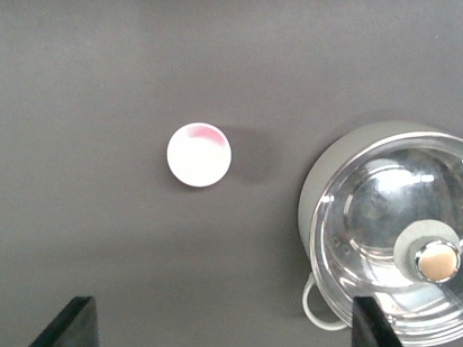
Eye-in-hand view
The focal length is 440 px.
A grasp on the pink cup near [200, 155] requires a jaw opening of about 8.5cm.
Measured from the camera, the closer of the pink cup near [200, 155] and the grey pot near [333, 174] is the grey pot.
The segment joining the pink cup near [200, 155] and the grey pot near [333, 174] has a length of 19.2cm.
